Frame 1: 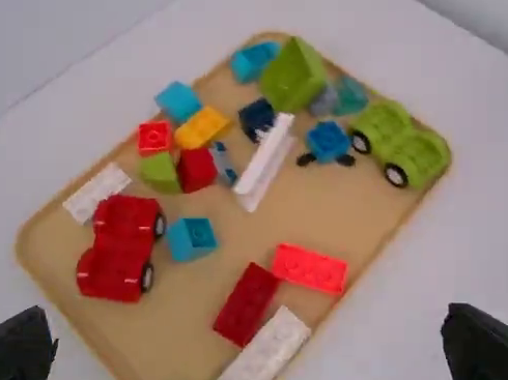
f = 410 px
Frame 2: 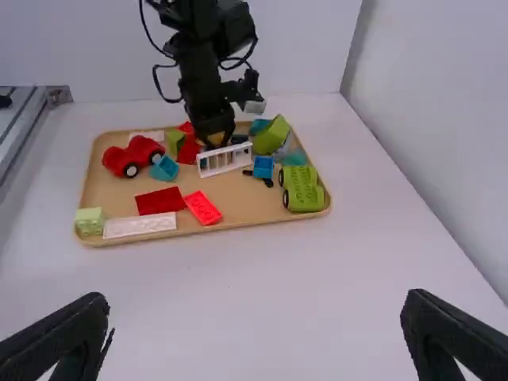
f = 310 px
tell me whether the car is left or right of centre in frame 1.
right
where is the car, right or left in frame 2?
left
